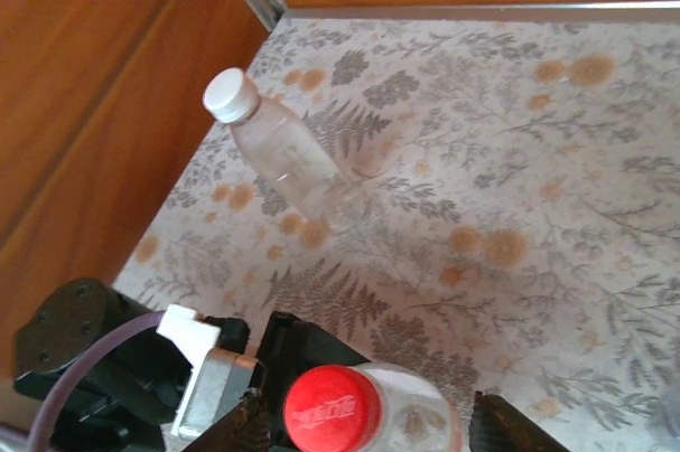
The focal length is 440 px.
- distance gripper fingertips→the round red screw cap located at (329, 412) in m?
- Approximately 0.047 m
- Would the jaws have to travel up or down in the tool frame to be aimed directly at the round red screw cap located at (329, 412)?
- Down
